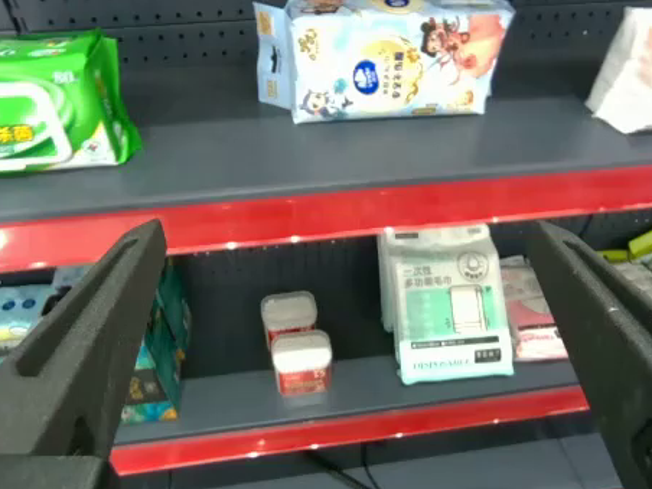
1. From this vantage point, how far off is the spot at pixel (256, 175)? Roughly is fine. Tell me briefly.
I'd estimate 41 centimetres.
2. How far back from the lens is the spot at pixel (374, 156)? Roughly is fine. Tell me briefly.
44 centimetres or so.
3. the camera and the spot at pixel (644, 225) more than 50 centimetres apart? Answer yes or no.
yes
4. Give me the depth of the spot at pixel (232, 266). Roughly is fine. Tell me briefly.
About 83 centimetres.
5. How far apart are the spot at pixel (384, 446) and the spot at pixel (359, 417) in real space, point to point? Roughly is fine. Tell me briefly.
That's roughly 41 centimetres.
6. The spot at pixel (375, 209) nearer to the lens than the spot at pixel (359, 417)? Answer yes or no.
yes
